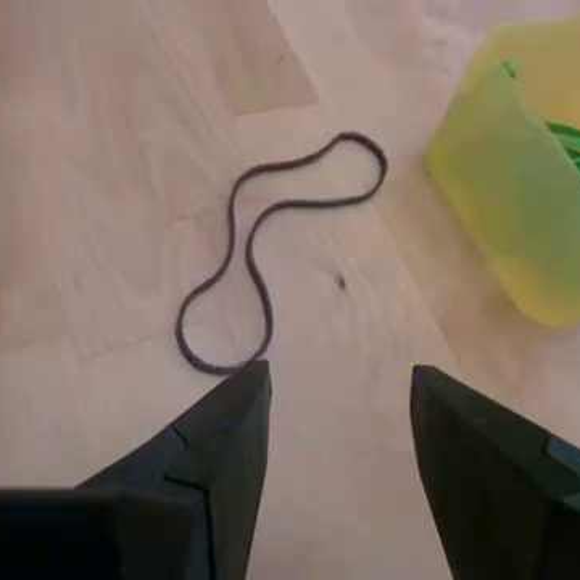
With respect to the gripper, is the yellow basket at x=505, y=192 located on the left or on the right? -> right
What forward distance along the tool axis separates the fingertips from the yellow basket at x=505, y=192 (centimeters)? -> 13.0 cm
